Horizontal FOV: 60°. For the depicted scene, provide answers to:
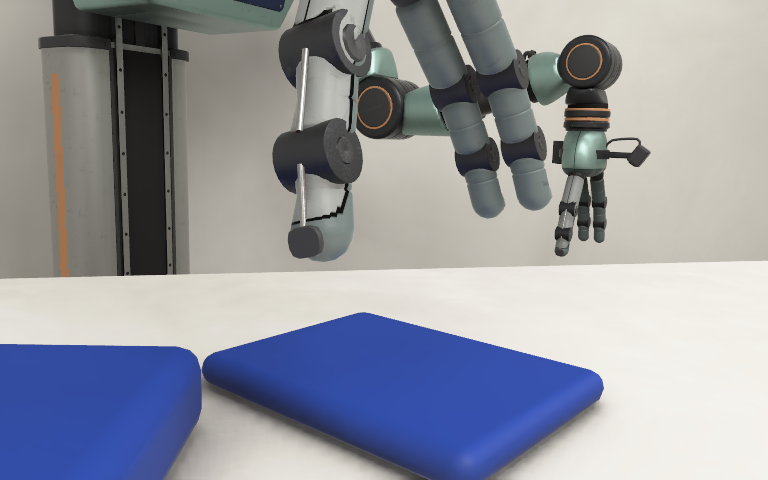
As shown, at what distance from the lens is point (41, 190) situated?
1274 millimetres

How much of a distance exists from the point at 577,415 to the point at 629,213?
1.44 m

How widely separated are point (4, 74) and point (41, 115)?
0.307ft

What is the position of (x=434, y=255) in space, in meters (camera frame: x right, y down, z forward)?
(0.113, 0.035, 1.483)

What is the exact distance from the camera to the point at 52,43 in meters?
0.93

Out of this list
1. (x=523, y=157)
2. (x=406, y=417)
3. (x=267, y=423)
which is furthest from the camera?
(x=523, y=157)

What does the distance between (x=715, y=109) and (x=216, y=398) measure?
163.1 centimetres

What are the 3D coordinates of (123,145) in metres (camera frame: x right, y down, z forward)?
(-0.383, -0.139, 0.977)

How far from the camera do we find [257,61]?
1.33m

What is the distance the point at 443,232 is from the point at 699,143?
671mm

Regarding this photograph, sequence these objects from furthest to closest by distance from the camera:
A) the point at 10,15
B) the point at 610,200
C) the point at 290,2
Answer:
the point at 610,200 > the point at 10,15 > the point at 290,2

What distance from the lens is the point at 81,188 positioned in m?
0.95

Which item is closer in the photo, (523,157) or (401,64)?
(523,157)

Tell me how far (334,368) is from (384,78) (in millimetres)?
808

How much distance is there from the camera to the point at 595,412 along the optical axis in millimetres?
250

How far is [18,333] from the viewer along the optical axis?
32.7 cm

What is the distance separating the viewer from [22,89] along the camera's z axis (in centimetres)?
123.8

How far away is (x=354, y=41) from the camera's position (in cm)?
19.2

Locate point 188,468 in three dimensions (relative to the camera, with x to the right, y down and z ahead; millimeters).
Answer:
(-59, 69, 201)

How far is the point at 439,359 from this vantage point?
264mm

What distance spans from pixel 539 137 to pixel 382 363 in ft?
0.40

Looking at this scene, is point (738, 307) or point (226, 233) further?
point (226, 233)

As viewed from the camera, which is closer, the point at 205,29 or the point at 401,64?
the point at 205,29
